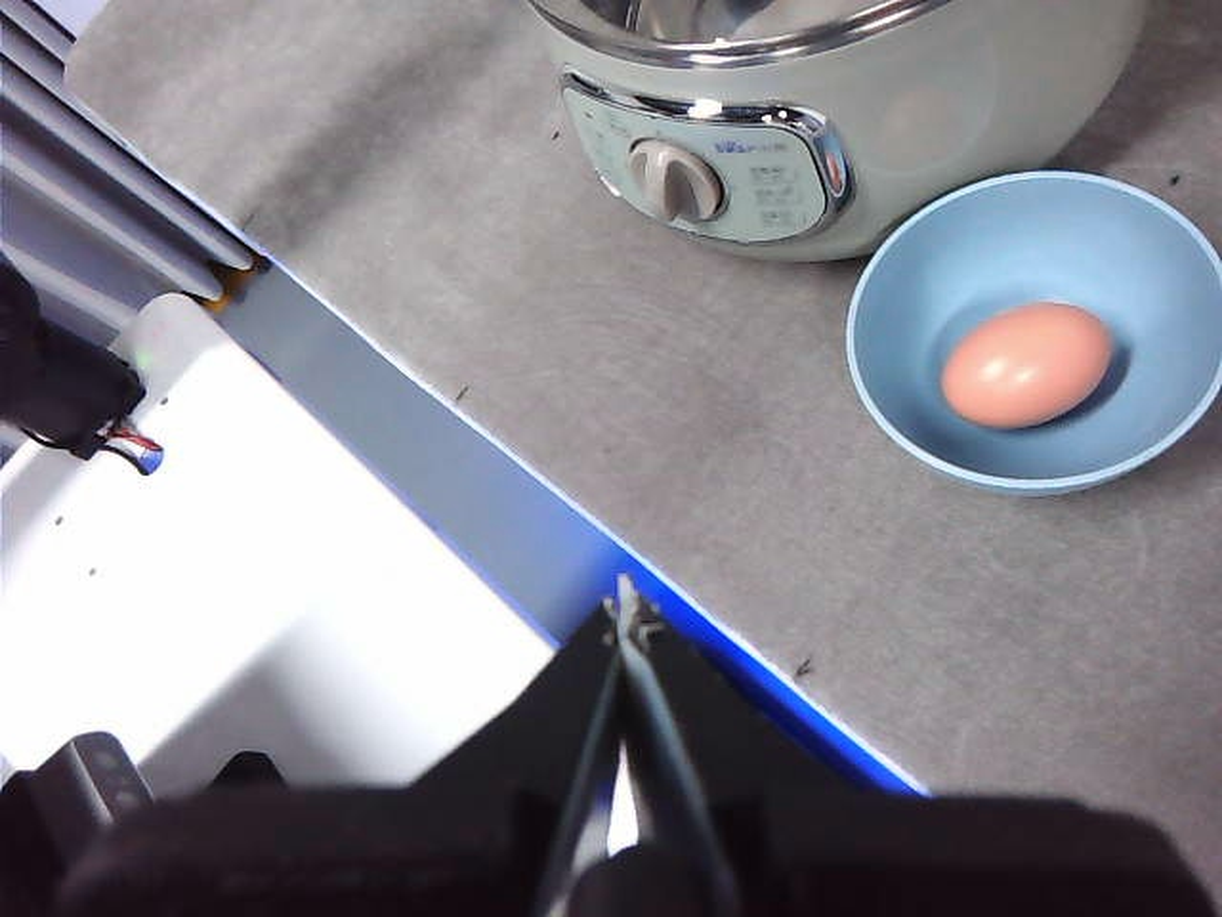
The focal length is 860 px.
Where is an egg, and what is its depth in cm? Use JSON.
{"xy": [1028, 363], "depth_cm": 30.5}
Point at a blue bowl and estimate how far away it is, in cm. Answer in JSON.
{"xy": [1093, 243], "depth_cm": 32.2}
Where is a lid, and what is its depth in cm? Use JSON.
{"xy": [621, 33], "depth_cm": 30.5}
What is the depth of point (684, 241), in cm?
42.6
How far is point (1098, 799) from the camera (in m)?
0.288
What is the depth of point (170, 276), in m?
1.558
